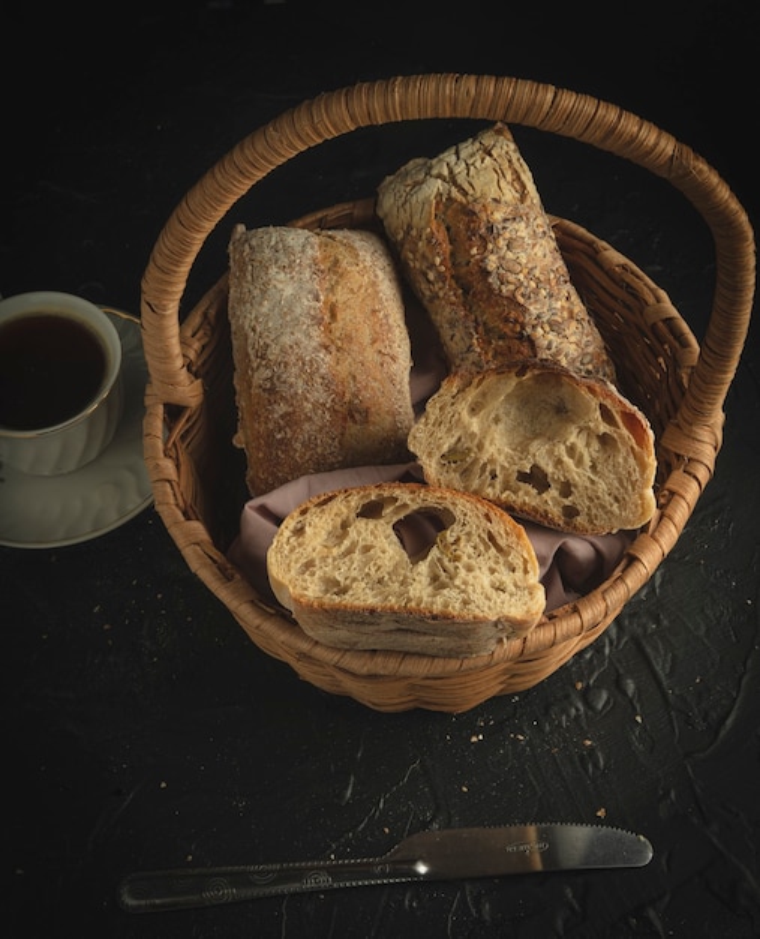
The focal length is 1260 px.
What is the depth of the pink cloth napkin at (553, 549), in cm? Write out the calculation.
Edge pixels: (405, 312), (628, 550)
Physical span ≈ 13.4 cm
Apparent span = √((628 - 405)² + (550 - 312)²) = 326 px
Depth = focal length × physical span / apparent span = 1260 × 13.4 / 326 = 51.8 cm
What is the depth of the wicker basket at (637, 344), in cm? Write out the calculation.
Edge pixels: (446, 75), (446, 713)
Physical span ≈ 25.7 cm
Apparent span = 713 - 75 = 638 px
Depth = focal length × physical span / apparent span = 1260 × 25.7 / 638 = 50.8 cm
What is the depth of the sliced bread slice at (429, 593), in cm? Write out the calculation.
Edge pixels: (266, 567), (545, 589)
Physical span ≈ 10.5 cm
Apparent span = √((545 - 266)² + (589 - 567)²) = 280 px
Depth = focal length × physical span / apparent span = 1260 × 10.5 / 280 = 47.2 cm
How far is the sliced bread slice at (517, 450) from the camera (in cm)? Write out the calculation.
Edge pixels: (412, 428), (656, 507)
Physical span ≈ 10.3 cm
Apparent span = √((656 - 412)² + (507 - 428)²) = 256 px
Depth = focal length × physical span / apparent span = 1260 × 10.3 / 256 = 50.7 cm
